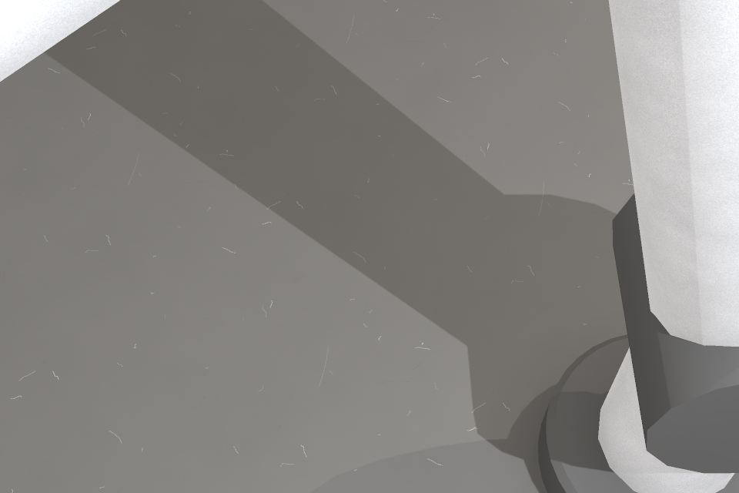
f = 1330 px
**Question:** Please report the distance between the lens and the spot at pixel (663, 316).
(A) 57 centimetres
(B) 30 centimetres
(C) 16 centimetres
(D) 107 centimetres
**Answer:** A

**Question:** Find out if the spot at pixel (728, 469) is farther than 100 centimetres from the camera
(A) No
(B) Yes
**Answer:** A

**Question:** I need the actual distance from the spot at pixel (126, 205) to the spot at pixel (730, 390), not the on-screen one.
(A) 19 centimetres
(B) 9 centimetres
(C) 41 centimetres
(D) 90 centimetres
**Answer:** C

